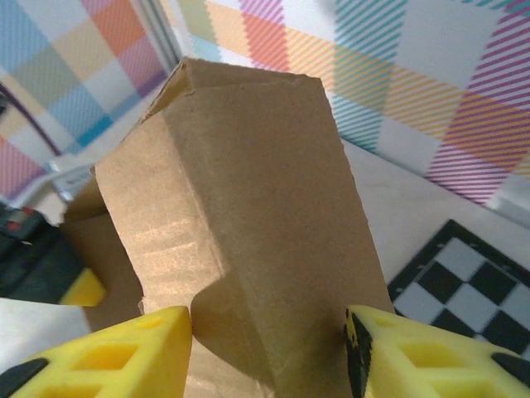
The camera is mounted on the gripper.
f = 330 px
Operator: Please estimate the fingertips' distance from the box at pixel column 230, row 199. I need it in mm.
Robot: 38
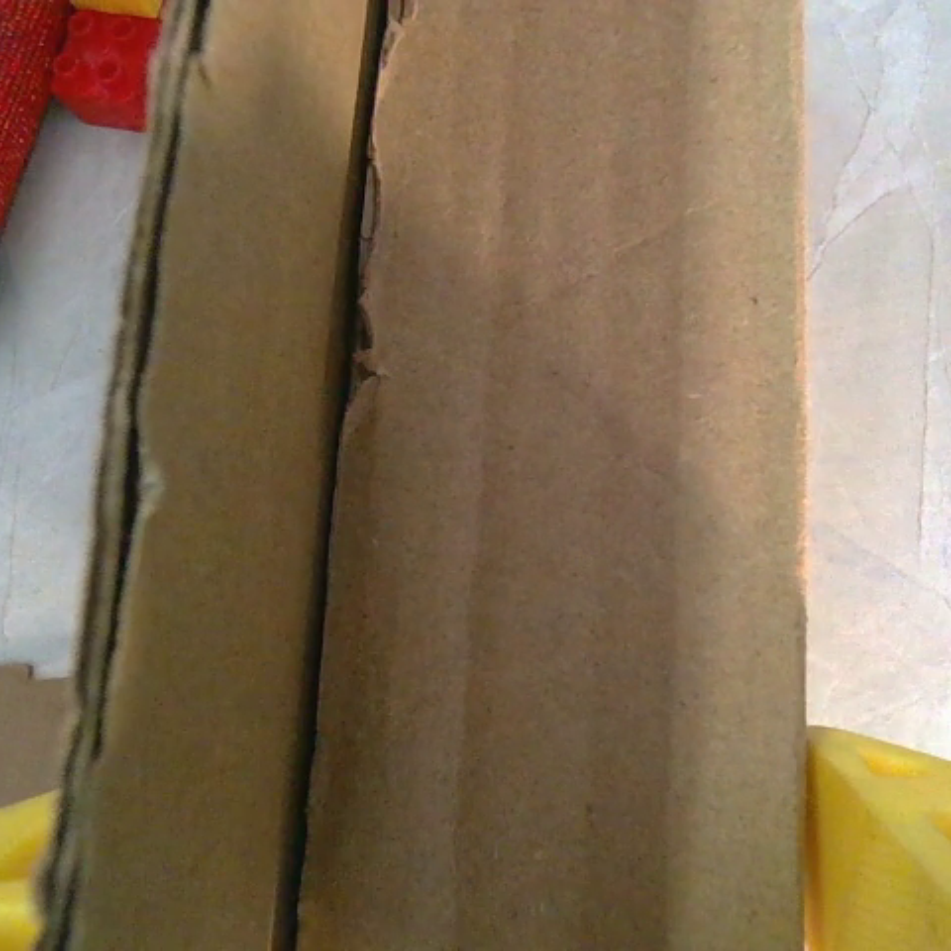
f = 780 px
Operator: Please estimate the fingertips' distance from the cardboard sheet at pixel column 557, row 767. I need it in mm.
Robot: 18
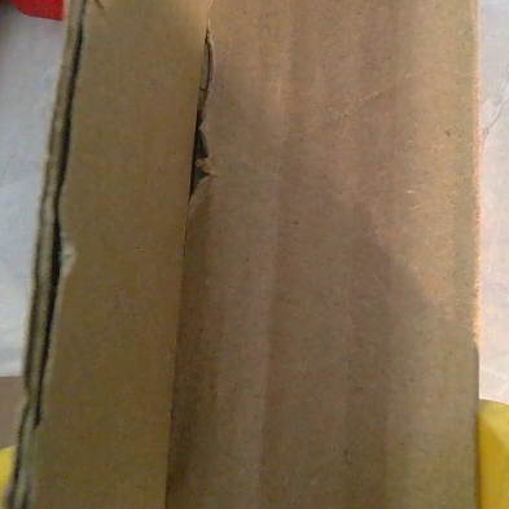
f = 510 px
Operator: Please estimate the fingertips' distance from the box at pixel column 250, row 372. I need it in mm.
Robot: 21
